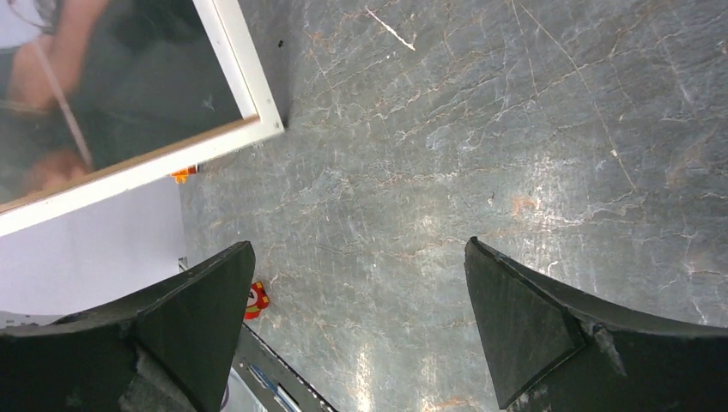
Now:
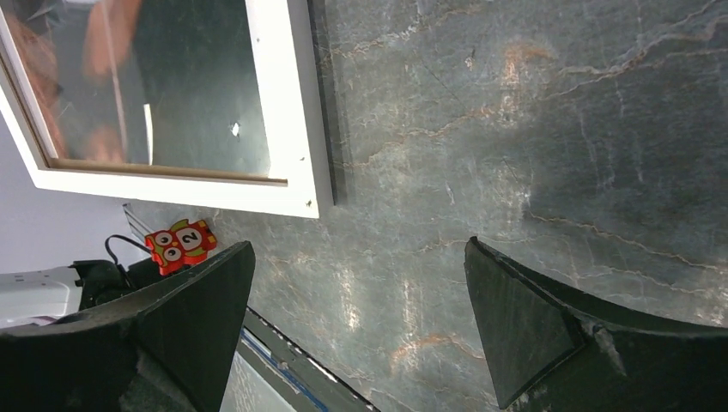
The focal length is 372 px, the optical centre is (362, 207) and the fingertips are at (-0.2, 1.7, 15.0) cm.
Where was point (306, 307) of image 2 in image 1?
[345, 368]
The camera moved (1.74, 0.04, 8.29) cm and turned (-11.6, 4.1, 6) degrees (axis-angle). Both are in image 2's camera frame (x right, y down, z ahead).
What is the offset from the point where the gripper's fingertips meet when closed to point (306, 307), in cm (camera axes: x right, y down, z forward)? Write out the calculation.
Same point in image 1: (345, 368)
Lens distortion: small
Without the rotation = (345, 368) rotated by (11.6, -4.1, -6) degrees = (332, 287)
Shift in x = 332 − 306 = 26 px
Pixels from centre = 332 − 362 = -30 px
Depth = (focal length × move right − pixels from centre × move ahead) ÷ shift = (372 × 1.74 − (-30) × 8.29) ÷ 26 = (647.28 − (-248.7)) ÷ 26 = 895.98 ÷ 26 = 34.5 cm
Right of the camera = (x − centre x) × depth ÷ focal length = (306 − 362) × 34.5 ÷ 372 = -5.2 cm
Down from the camera = (y − centre y) × depth ÷ focal length = (307 − 207) × 34.5 ÷ 372 = 9.3 cm
Offset = (right, down, depth) − fingertips = (-5.2, 9.3, 34.5) − (-0.2, 1.7, 15.0) = (-5.0, 7.6, 19.5) cm
Between the fingers? no
